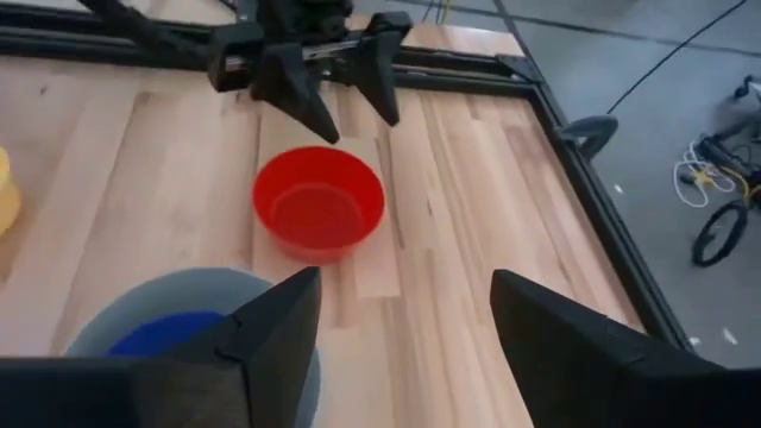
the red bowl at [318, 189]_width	11.3cm.
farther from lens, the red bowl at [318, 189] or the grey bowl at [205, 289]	The red bowl.
